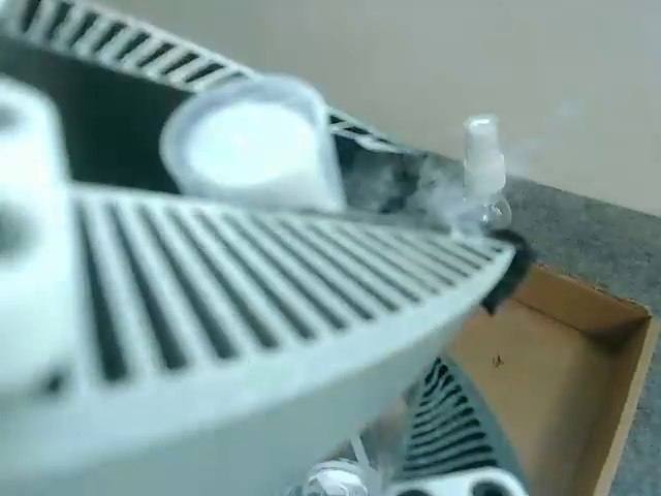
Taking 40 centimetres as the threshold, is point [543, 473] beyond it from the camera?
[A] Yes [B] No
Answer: B
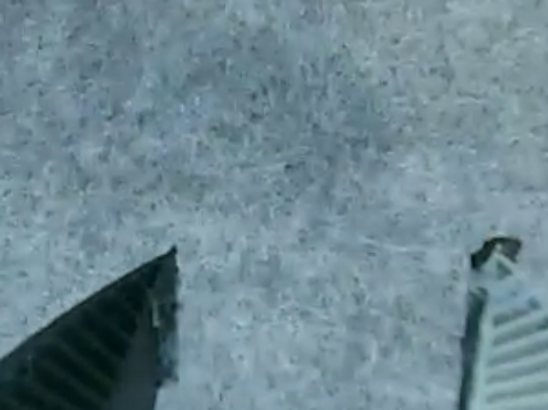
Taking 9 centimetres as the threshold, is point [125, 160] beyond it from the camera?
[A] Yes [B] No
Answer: A
